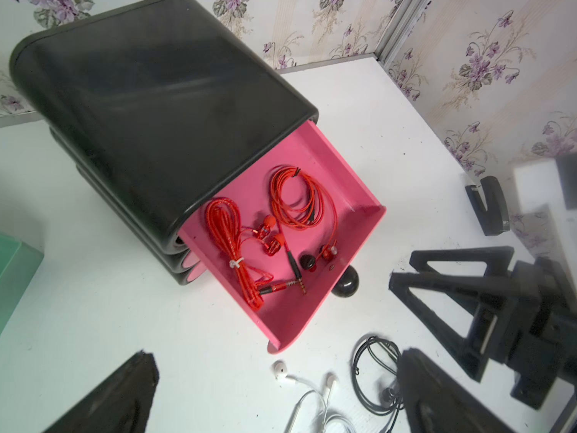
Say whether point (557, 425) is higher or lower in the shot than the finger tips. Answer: lower
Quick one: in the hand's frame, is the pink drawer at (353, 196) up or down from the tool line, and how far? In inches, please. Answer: down: 0.8 inches
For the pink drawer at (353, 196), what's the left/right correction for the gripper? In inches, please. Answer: right: 3.2 inches
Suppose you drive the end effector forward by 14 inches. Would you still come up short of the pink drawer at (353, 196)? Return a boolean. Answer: false
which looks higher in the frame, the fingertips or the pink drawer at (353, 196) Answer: the pink drawer at (353, 196)
